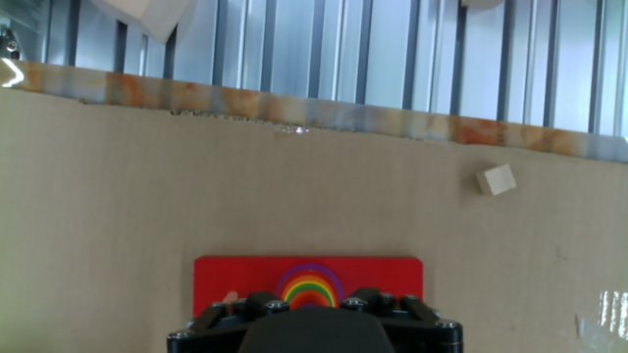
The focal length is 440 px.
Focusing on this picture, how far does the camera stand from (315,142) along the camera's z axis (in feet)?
1.180

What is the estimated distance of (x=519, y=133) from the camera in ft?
1.220

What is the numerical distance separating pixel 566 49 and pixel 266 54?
9.94 inches

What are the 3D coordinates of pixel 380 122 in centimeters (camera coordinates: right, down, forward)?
(5.2, -5.0, 36.7)

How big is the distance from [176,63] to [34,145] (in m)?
0.128

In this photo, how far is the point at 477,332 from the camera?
361 millimetres

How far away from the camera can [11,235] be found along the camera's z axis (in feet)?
1.147

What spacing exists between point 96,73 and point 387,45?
23.8 centimetres

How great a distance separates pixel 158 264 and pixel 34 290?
0.099 metres

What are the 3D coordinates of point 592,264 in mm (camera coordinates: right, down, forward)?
(226, 67, 366)

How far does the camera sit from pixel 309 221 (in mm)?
358

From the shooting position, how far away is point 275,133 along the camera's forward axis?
35.9cm

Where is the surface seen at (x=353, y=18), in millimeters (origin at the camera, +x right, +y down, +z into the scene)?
(30, -137, 369)

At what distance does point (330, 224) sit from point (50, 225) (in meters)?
0.221

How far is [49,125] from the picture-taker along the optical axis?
0.352 metres

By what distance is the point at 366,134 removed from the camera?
0.362 metres

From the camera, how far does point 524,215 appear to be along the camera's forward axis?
365mm

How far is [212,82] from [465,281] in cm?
26.3
